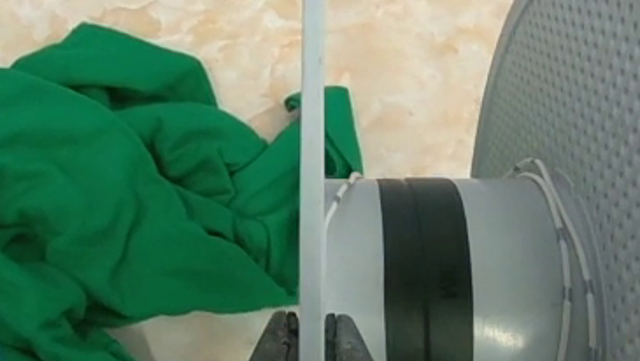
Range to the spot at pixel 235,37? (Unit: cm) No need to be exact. Approximately 51 centimeters.
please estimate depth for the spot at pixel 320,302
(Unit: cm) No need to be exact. Roughly 11 centimeters from the viewpoint.
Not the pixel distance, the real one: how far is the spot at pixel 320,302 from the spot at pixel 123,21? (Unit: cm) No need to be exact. About 42 centimeters.
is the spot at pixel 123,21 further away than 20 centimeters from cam yes
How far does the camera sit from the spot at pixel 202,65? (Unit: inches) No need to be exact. That's 18 inches.
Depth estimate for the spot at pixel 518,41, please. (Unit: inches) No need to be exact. I'd estimate 8 inches.
